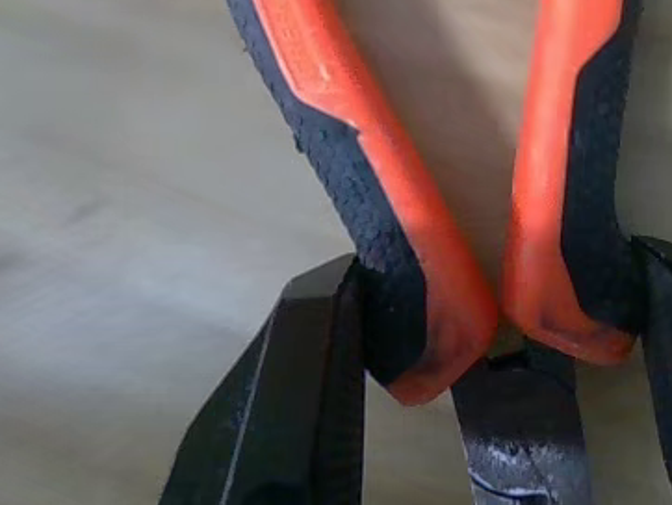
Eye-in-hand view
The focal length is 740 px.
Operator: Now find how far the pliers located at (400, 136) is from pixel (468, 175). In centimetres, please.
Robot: ~1.7 centimetres
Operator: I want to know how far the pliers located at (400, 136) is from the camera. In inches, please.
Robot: ~3.6 inches
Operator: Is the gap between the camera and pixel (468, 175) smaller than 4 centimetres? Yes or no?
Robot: No
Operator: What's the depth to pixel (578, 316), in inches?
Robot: ~3.4 inches
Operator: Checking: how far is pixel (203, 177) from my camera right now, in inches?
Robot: ~4.4 inches
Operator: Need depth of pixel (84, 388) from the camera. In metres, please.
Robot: ~0.115 metres
